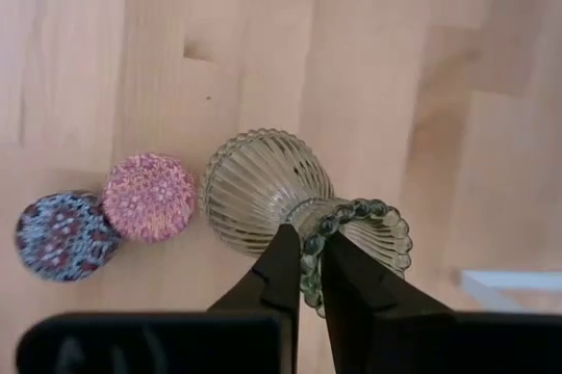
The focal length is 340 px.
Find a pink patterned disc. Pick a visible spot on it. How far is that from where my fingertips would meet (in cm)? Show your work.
Where the fingertips would meet: pixel (311, 244), depth ≈ 10.9 cm
Pink patterned disc: pixel (150, 190), depth ≈ 22.7 cm
Forward = object depth - fingertip depth = 22.7 - 10.9 = 11.8 cm
Right of the fingertips ≈ -9.7 cm
Down from the fingertips ≈ -1.6 cm
Total distance = √(forward² + right² + down²) = √(11.8² + (-9.7)² + (-1.6)²) = 15.4 cm
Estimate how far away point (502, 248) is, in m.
0.293
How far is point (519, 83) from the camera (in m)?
0.280
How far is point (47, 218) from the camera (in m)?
0.223
